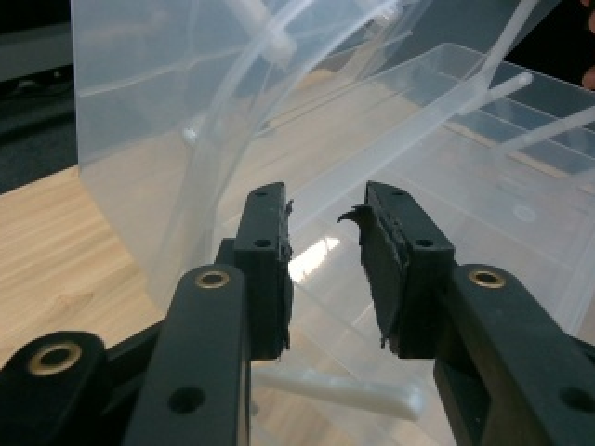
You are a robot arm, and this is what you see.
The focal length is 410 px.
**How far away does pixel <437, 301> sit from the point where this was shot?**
3.3 inches.

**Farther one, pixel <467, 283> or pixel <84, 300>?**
Pixel <84, 300>.

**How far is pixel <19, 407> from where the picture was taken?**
2.0 inches.

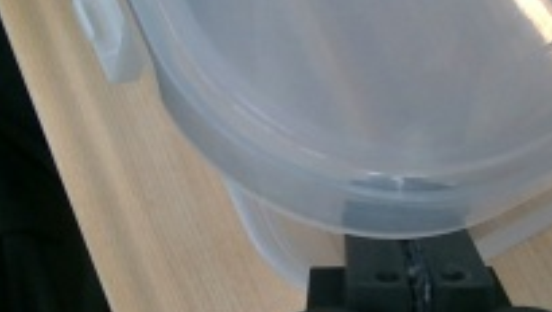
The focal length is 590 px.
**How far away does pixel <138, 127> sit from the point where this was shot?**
11.3 inches.

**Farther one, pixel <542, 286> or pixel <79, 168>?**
Pixel <79, 168>.

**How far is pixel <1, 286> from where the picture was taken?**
12.2 inches.

